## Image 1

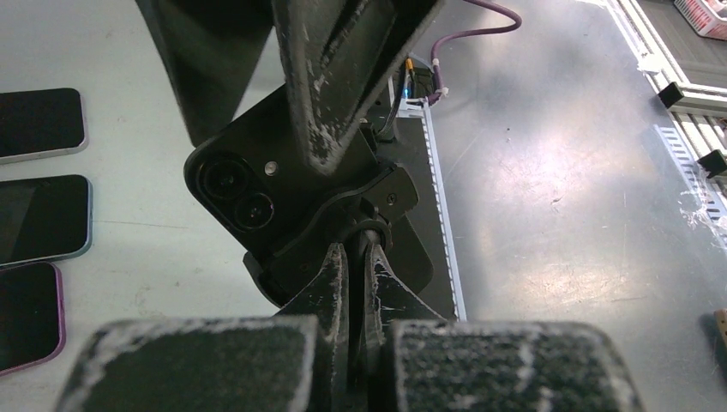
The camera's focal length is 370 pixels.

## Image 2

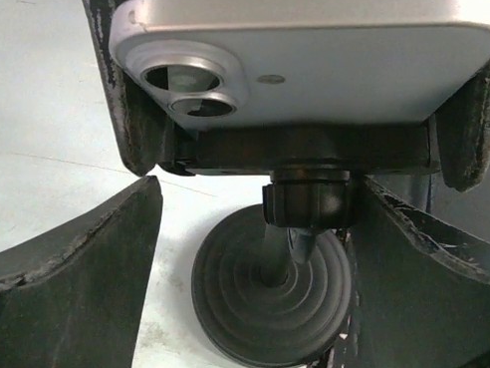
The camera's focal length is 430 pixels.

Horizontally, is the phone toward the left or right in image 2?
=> right
